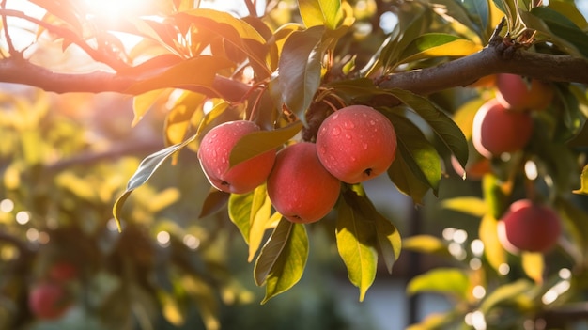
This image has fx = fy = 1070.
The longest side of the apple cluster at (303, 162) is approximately 16 cm.
